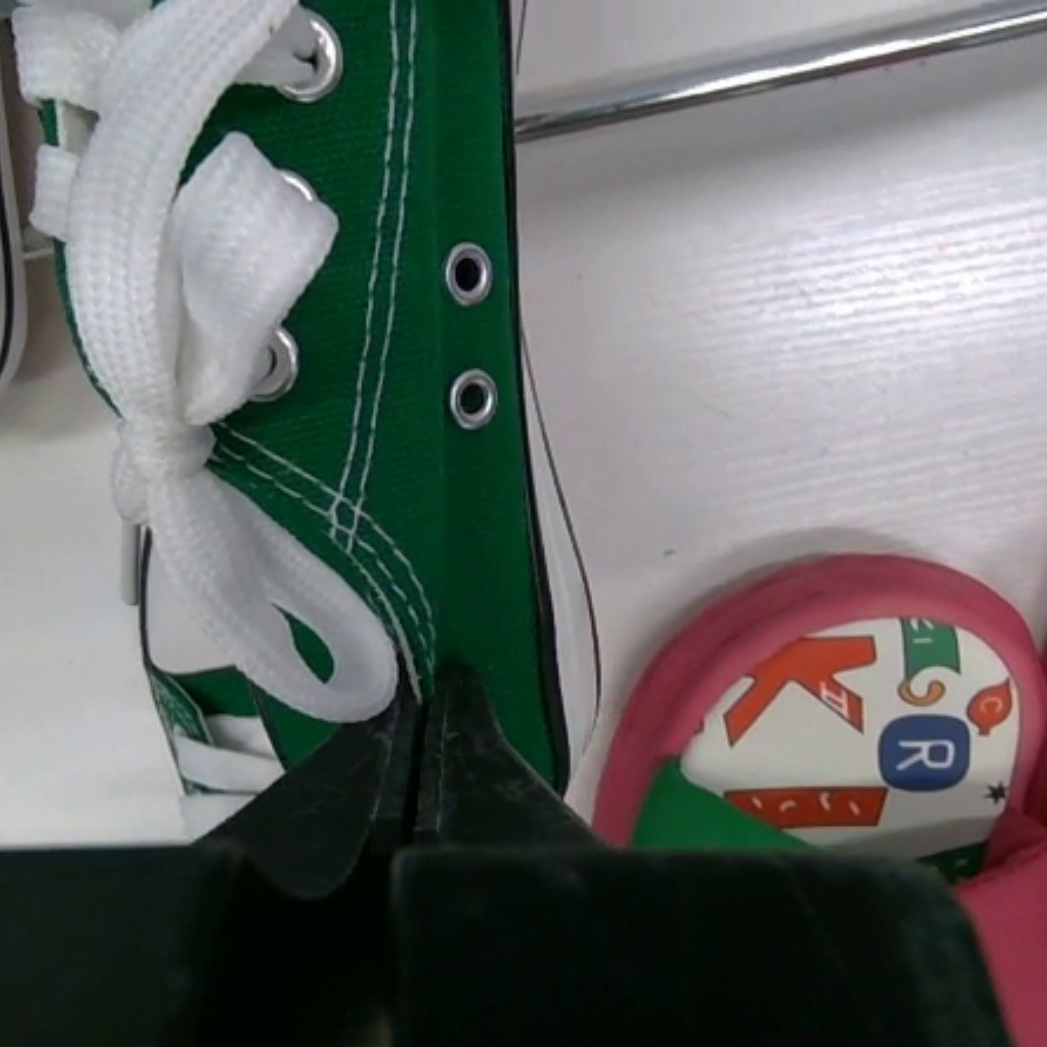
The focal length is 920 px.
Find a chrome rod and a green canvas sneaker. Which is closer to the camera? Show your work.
Chrome rod: pixel (550, 116), depth ~ 24.6 cm
Green canvas sneaker: pixel (275, 177), depth ~ 11.2 cm
Depths: 11.2 < 24.6
Answer: green canvas sneaker
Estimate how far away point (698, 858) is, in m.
0.034
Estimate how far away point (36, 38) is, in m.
0.111
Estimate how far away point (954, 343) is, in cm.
24.5
